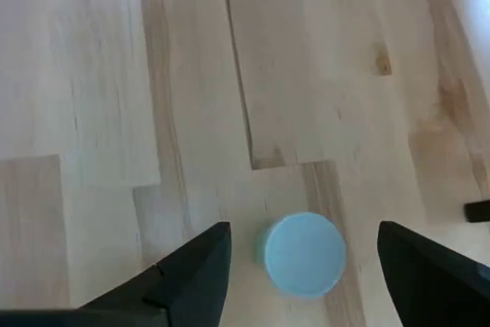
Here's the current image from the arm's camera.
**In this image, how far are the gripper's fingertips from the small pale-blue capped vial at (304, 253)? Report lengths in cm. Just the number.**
0.6

